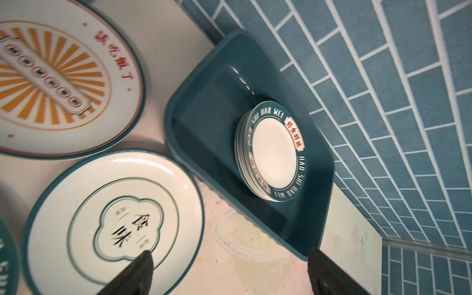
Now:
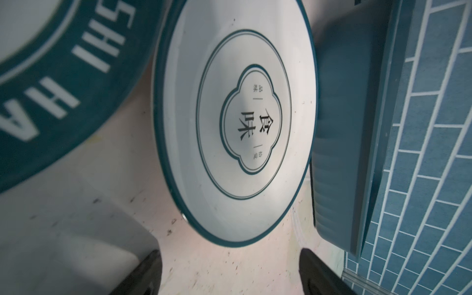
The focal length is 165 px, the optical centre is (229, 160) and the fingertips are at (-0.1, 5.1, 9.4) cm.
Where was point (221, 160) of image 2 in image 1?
[107, 268]
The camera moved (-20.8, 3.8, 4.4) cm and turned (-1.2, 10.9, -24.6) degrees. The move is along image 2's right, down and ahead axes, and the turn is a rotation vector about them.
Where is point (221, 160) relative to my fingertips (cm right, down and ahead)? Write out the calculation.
Match in image 1: (107, 268)
Lens distortion: small
With the camera's turn undone = (107, 268) rotated by (1.2, -10.9, 24.6) degrees = (8, 206)
Shift in x = 8 − 221 = -213 px
Pixels from centre = 8 − 229 = -221 px
Depth = (focal length × move right − pixels from centre × move ahead) ÷ shift = (165 × (-20.8) − (-221) × 4.4) ÷ (-213) = (-3432 − (-972.4)) ÷ (-213) = -2459.6 ÷ (-213) = 11.5 cm
Right of the camera = (x − centre x) × depth ÷ focal length = (221 − 229) × 11.5 ÷ 165 = -0.6 cm
Down from the camera = (y − centre y) × depth ÷ focal length = (160 − 160) × 11.5 ÷ 165 = 0.0 cm
Offset = (right, down, depth) − fingertips = (-0.6, 0.0, 11.5) − (-0.1, 5.1, 9.4) = (-0.5, -5.1, 2.1) cm
Would the fingertips close on that exact spot? no
